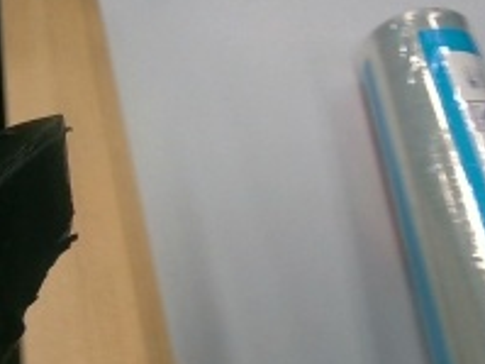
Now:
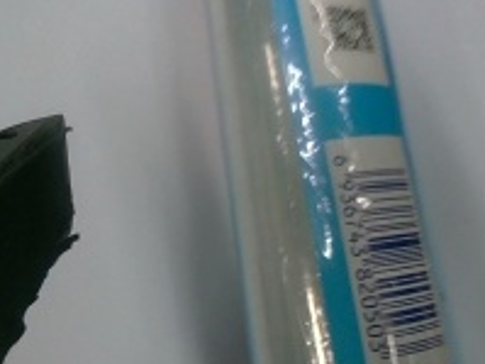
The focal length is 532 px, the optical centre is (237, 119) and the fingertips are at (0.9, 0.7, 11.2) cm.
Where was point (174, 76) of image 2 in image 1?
[344, 192]
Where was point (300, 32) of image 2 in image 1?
[475, 164]
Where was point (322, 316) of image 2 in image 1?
out of view
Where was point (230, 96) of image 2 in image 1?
[413, 208]
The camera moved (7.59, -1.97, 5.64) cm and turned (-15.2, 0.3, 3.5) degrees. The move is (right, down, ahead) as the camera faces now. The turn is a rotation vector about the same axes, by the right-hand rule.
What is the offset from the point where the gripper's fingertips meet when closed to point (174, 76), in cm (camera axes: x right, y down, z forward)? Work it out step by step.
Same point in image 1: (344, 192)
Lens distortion: small
Without the rotation = (344, 192) rotated by (15.2, -0.3, -3.5) degrees = (341, 44)
Disparity in x = 341 - 174 = 167 px
Pixels from centre = 341 - 237 = 104 px
Depth = (focal length * move right - pixels from centre * move ahead) / disparity = (532 * 7.59 - 104 * 5.64) / 167 = (4037.88 - 586.56) / 167 = 3451.32 / 167 = 20.7 cm
Right of the camera = (x - centre x) * depth / focal length = (174 - 237) * 20.7 / 532 = -2.5 cm
Down from the camera = (y - centre y) * depth / focal length = (76 - 119) * 20.7 / 532 = -1.7 cm
Offset = (right, down, depth) - fingertips = (-2.5, -1.7, 20.7) - (0.9, 0.7, 11.2) = (-3.4, -2.4, 9.5) cm
Between the fingers? no
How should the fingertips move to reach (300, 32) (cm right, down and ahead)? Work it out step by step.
Same point in image 1: (475, 164)
Lens distortion: small
Without the rotation = (475, 164) rotated by (15.2, -0.3, -3.5) degrees = (474, 7)
Disparity in x = 474 - 300 = 174 px
Pixels from centre = 474 - 237 = 237 px
Depth = (focal length * move right - pixels from centre * move ahead) / disparity = (532 * 7.59 - 237 * 5.64) / 174 = (4037.88 - 1336.68) / 174 = 2701.2 / 174 = 15.5 cm
Right of the camera = (x - centre x) * depth / focal length = (300 - 237) * 15.5 / 532 = 1.8 cm
Down from the camera = (y - centre y) * depth / focal length = (32 - 119) * 15.5 / 532 = -2.5 cm
Offset = (right, down, depth) - fingertips = (1.8, -2.5, 15.5) - (0.9, 0.7, 11.2) = (0.9, -3.2, 4.3) cm
Between the fingers? no
